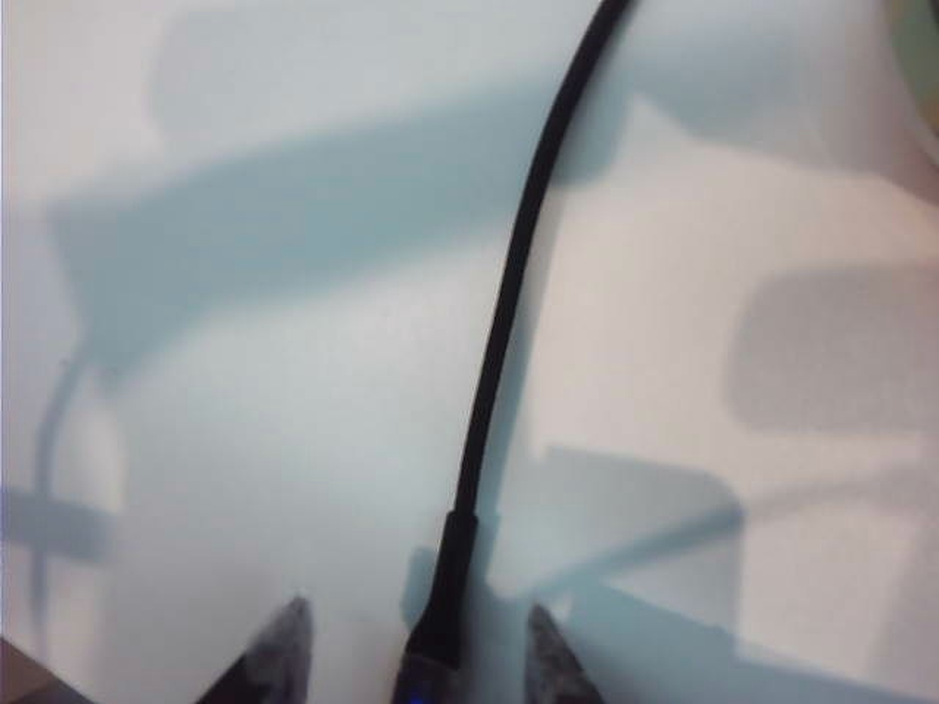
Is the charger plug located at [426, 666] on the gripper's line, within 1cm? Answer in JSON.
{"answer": false}

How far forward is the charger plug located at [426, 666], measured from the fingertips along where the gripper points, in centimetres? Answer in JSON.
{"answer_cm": 0.7}

